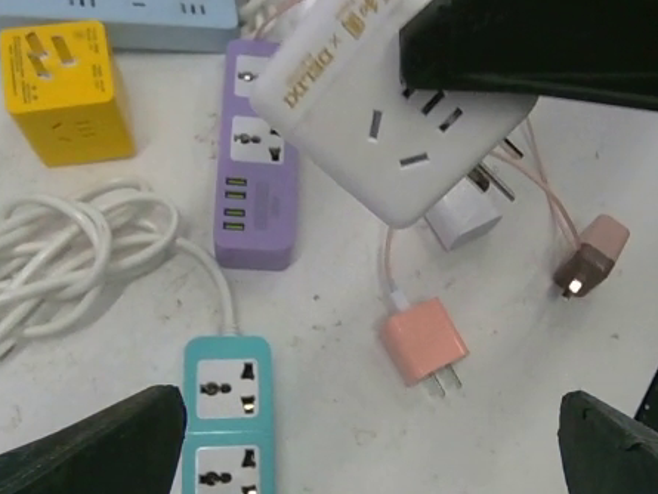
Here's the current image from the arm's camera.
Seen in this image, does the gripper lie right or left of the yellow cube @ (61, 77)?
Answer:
right
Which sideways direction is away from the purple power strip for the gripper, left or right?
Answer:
right
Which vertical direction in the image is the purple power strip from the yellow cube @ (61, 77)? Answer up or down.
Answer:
down
